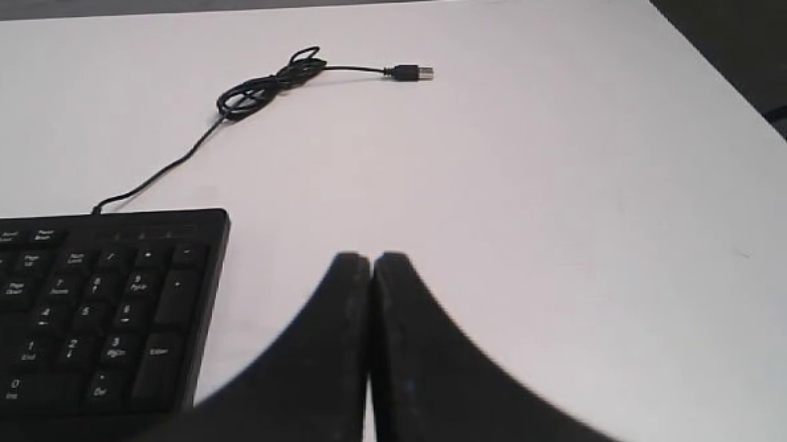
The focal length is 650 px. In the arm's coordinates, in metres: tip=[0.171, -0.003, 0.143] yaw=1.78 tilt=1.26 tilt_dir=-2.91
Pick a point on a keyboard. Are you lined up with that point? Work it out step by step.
Keyboard: at (72, 310)
Spot straight below the gripper: below the image
Gap right in the image ~ -0.145 m
Gap up in the image ~ 0.126 m
Image right, in the arm's axes = (cos(yaw), sin(yaw)) = (cos(1.78), sin(1.78)) = (-0.208, 0.978)
Image up, in the arm's axes = (-sin(yaw), cos(yaw)) = (-0.978, -0.208)
Move = gap right * image right + gap up * image up = -0.145 * (-0.208, 0.978) + 0.126 * (-0.978, -0.208) = (-0.093, -0.168) m
Target = tip + move = (0.171, -0.003) + (-0.093, -0.168) = (0.078, -0.171) m
Length of the move = sqrt((-0.093)**2 + (-0.168)**2) = 0.192 m
Lined up (within 0.02 m)? 0.192 >= 0.02, so no
